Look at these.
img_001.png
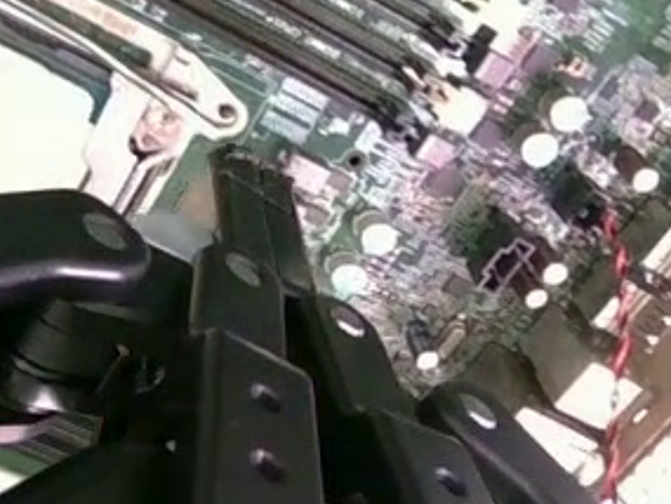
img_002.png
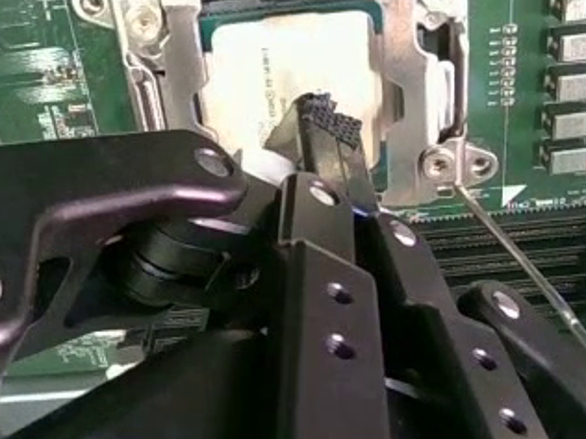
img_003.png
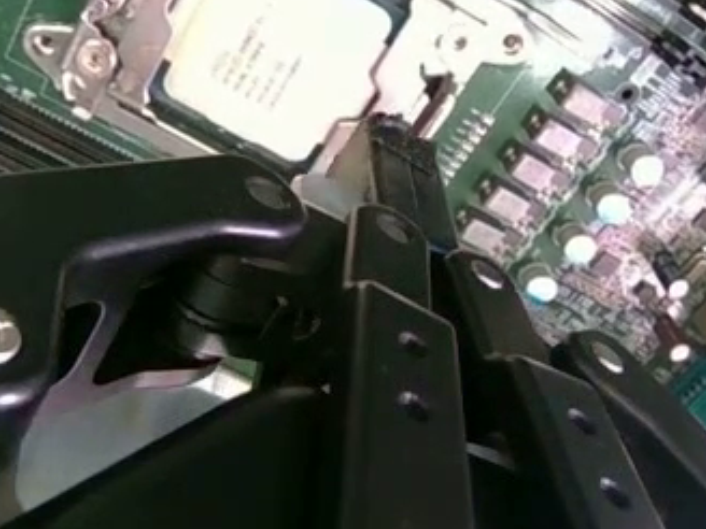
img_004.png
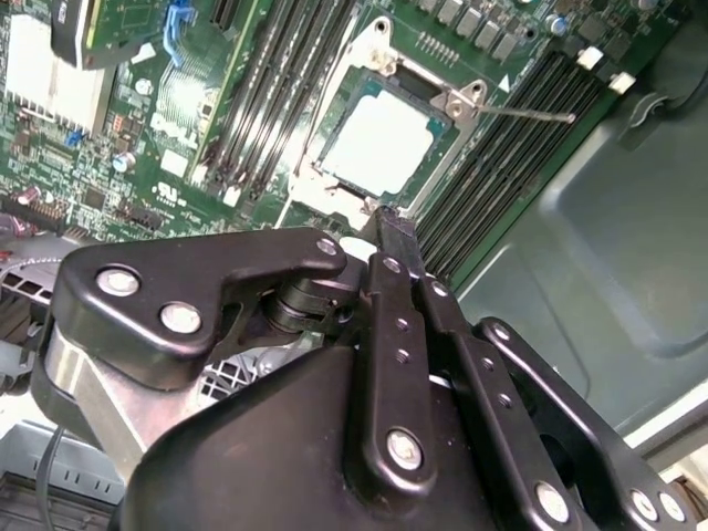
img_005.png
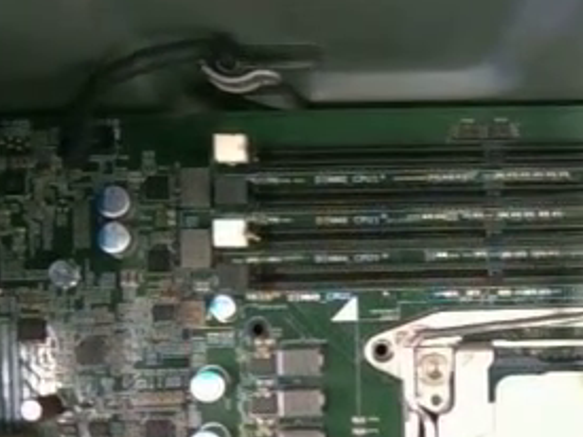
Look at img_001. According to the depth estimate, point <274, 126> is 21 cm from the camera.
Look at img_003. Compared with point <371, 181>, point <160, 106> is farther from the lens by 5 cm.
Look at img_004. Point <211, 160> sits 23 cm from the camera.
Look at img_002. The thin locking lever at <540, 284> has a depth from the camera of 21 cm.
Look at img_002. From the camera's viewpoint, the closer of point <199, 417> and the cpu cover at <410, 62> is point <199, 417>.
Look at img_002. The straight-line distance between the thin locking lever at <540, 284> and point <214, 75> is 11 cm.
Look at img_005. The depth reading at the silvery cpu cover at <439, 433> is 21 cm.
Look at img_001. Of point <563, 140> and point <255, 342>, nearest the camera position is point <255, 342>.
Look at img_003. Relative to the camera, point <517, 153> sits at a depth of 21 cm.
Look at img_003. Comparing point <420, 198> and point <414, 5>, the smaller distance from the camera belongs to point <420, 198>.
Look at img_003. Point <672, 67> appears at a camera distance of 20 cm.
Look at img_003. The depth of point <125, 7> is 18 cm.
